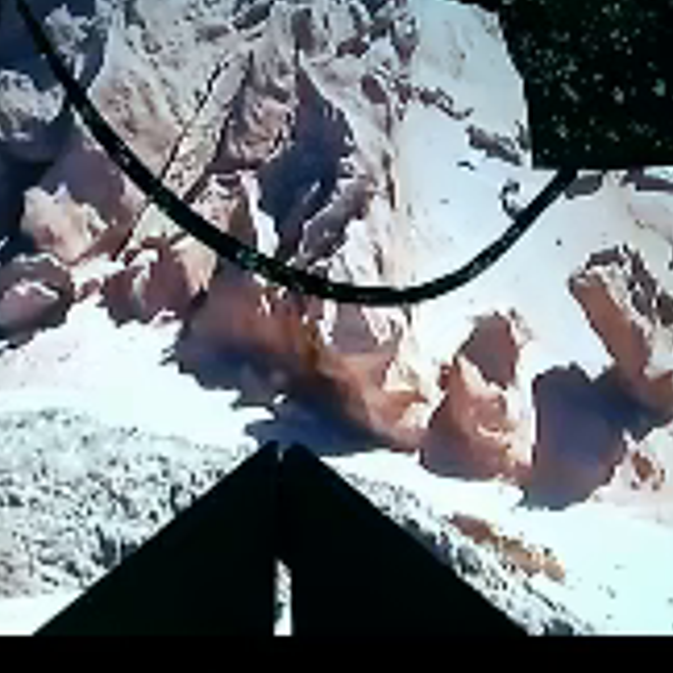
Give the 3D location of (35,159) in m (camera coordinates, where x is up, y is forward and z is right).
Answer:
(0.076, 0.423, -0.130)

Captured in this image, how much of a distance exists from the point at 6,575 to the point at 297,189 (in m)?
0.199

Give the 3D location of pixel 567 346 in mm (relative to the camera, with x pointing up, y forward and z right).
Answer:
(-4, 429, 97)

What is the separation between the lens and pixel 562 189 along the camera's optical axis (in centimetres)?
44.0

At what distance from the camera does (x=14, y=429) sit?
0.403 metres

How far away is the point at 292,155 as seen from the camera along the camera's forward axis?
0.432 m

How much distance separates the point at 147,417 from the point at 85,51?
165mm

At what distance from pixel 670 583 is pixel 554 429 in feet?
0.247

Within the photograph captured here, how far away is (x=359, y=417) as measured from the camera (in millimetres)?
416

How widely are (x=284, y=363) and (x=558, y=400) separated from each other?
0.115 m

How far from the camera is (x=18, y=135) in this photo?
423mm

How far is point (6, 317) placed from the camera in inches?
16.14

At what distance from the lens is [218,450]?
0.408 metres

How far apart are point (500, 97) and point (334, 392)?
151 mm

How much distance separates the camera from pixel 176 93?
43.2cm

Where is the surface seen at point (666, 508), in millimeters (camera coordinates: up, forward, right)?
(-70, 420, 135)

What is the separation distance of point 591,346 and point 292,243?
0.134m

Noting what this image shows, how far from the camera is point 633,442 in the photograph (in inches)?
16.69
